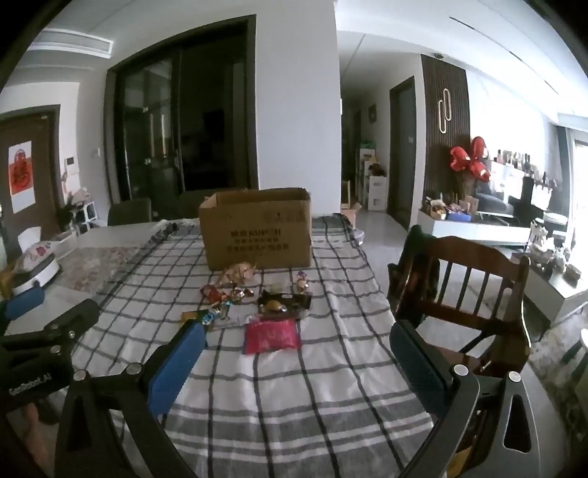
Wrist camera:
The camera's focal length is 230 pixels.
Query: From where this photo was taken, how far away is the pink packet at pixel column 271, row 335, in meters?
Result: approx. 0.289 m
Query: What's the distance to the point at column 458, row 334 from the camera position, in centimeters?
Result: approx. 107.0 cm
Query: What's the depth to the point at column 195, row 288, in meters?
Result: approx. 0.424 m
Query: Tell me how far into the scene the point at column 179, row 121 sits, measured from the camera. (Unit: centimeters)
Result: approx. 145.5 cm
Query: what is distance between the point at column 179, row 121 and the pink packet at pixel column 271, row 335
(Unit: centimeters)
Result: approx. 191.3 cm
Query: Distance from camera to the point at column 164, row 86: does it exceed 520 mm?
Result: yes
